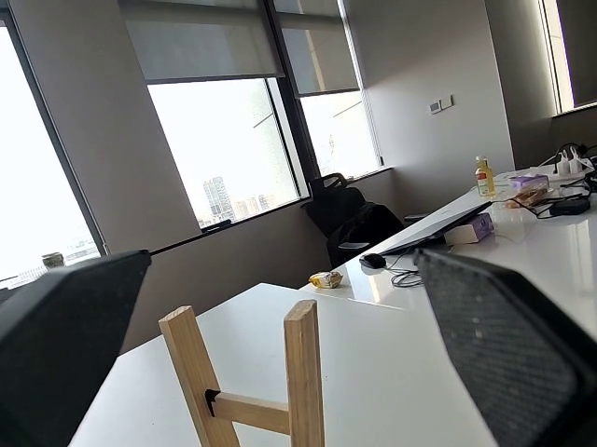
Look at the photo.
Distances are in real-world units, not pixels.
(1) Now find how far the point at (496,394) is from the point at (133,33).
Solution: 2.058 m
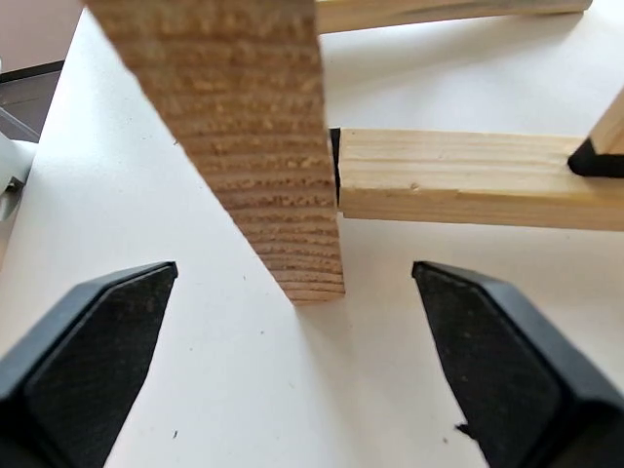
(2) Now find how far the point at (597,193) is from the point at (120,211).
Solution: 0.206 m
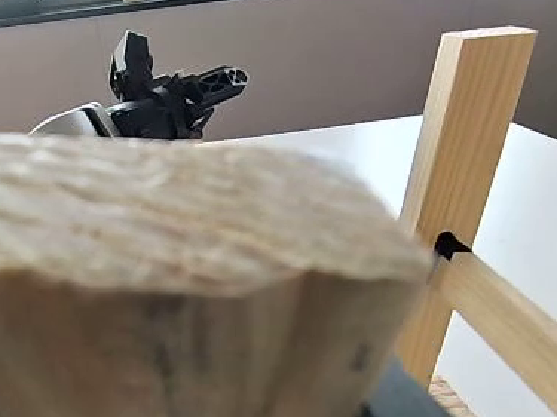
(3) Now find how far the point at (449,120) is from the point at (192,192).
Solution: 0.210 m
